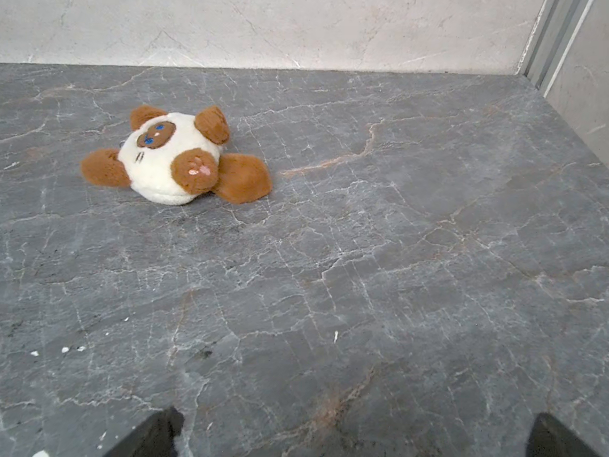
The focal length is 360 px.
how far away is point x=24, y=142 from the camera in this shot 12.3 in
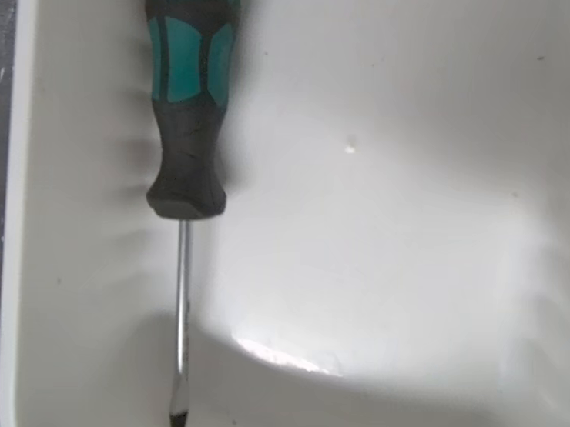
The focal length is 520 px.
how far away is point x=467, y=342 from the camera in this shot 7.3 in
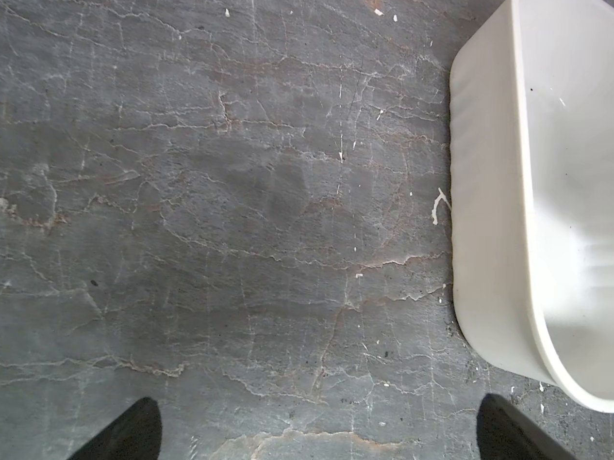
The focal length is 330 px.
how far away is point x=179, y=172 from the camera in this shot 6.7 in
